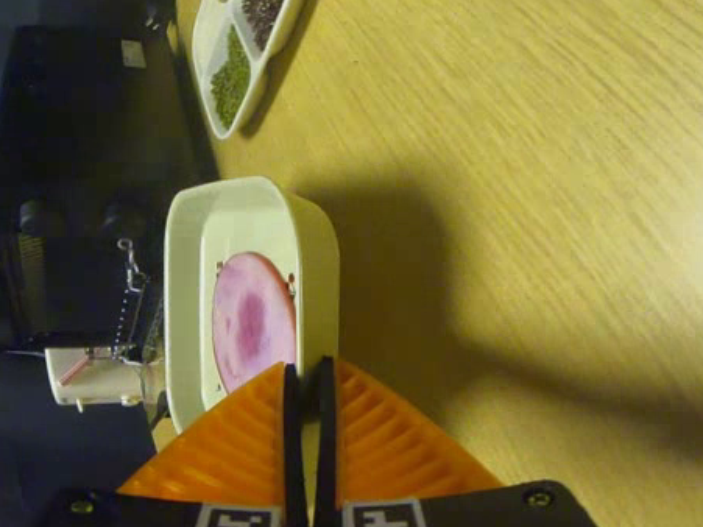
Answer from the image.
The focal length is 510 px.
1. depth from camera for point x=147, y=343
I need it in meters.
0.582m
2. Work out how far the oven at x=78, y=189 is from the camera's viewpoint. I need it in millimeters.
319mm
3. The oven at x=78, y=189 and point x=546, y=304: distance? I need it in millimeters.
316mm
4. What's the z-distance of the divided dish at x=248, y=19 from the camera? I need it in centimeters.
27.8cm
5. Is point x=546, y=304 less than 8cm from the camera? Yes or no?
No
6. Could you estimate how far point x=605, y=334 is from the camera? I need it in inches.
5.2in
